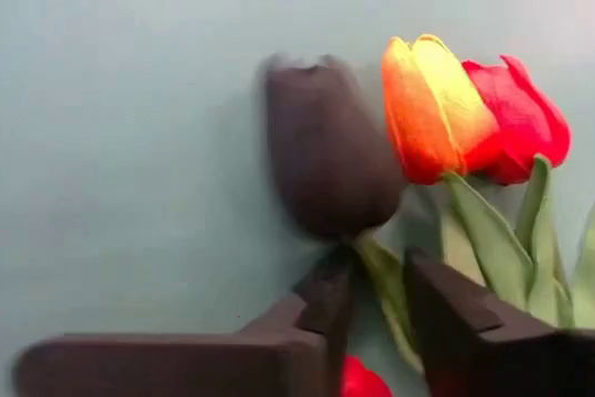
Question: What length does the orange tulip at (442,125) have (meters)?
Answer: Best guess, 0.040m.

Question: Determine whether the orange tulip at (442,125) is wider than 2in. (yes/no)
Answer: No

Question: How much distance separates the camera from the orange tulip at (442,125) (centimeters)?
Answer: About 9.5cm.

